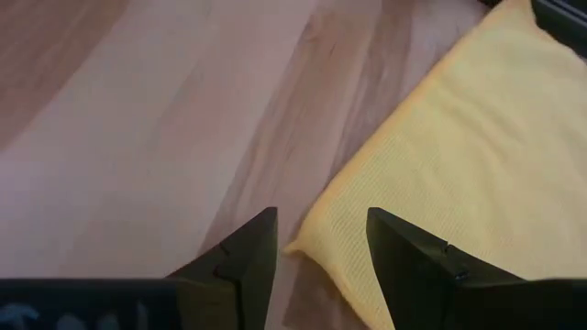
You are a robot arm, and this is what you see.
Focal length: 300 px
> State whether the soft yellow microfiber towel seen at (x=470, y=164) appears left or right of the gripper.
Right
